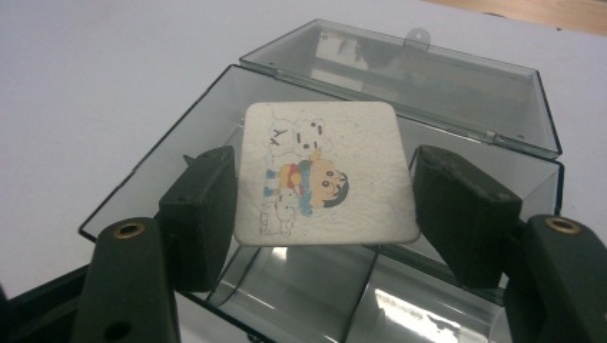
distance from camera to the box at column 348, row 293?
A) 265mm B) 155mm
B
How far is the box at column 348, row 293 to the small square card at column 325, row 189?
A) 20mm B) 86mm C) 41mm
B
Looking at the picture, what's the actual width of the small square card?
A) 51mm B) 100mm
A
